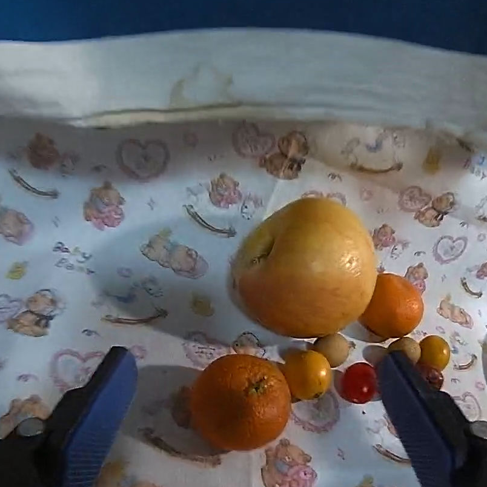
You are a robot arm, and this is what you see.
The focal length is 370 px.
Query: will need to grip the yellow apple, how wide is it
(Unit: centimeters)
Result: 8.2
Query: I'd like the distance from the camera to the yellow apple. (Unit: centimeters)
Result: 18.8
